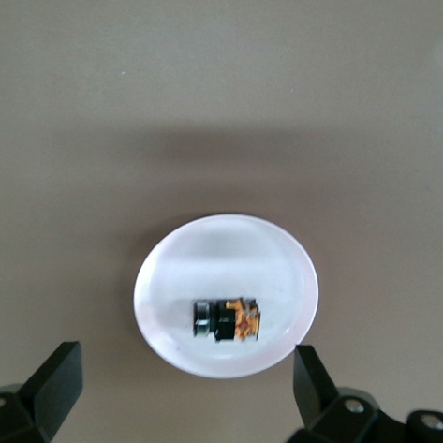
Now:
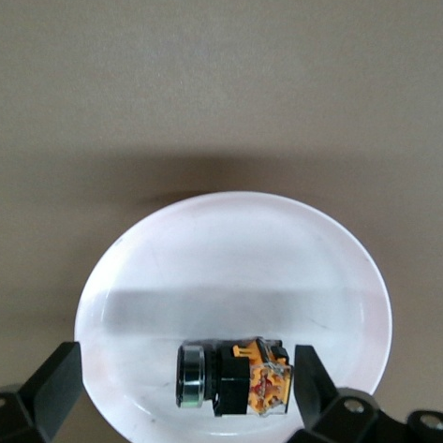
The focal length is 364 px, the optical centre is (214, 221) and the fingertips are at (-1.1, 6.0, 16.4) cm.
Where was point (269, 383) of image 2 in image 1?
[246, 323]
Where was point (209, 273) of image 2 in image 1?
[211, 259]
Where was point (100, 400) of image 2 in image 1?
[147, 335]
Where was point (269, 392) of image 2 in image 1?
[246, 328]
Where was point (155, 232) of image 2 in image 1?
[179, 237]
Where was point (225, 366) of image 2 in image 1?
[221, 314]
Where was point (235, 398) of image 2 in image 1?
[227, 331]
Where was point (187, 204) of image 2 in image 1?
[197, 221]
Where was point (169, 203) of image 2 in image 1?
[186, 219]
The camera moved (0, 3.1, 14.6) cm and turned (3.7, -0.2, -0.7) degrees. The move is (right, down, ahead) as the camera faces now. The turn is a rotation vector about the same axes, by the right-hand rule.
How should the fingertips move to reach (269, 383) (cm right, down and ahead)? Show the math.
Match in image 1: (246, 323)
Lens distortion: small
With the camera's turn undone = (246, 323) rotated by (-3.7, 0.2, 0.7) degrees = (247, 349)
Shift in y = 349 - 383 = -34 px
Pixels from centre = 349 - 221 = 128 px
Depth = (focal length * move down - pixels from centre * move ahead) / shift = (364 * 3.1 - 128 * 14.6) / (-34) = (1128.4 - 1868.8) / (-34) = -740.4 / (-34) = 21.8 cm
Right of the camera = (x - centre x) * depth / focal length = (269 - 214) * 21.8 / 364 = 3.3 cm
Down from the camera = (y - centre y) * depth / focal length = (383 - 221) * 21.8 / 364 = 9.7 cm
Offset = (right, down, depth) - fingertips = (3.3, 9.7, 21.8) - (-1.1, 6.0, 16.4) = (4.4, 3.7, 5.4) cm
Between the fingers? no
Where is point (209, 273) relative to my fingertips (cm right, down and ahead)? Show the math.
Match in image 1: (211, 259)
Lens distortion: small
With the camera's turn undone = (211, 259) rotated by (-3.7, 0.2, 0.7) degrees = (212, 283)
Shift in y = 283 - 273 = 10 px
Pixels from centre = 283 - 221 = 62 px
Depth = (focal length * move down - pixels from centre * move ahead) / shift = (364 * 3.1 - 62 * 14.6) / 10 = (1128.4 - 905.2) / 10 = 223.2 / 10 = 22.3 cm
Right of the camera = (x - centre x) * depth / focal length = (209 - 214) * 22.3 / 364 = -0.3 cm
Down from the camera = (y - centre y) * depth / focal length = (273 - 221) * 22.3 / 364 = 3.2 cm
Offset = (right, down, depth) - fingertips = (-0.3, 3.2, 22.3) - (-1.1, 6.0, 16.4) = (0.8, -2.8, 5.9) cm
Between the fingers? no
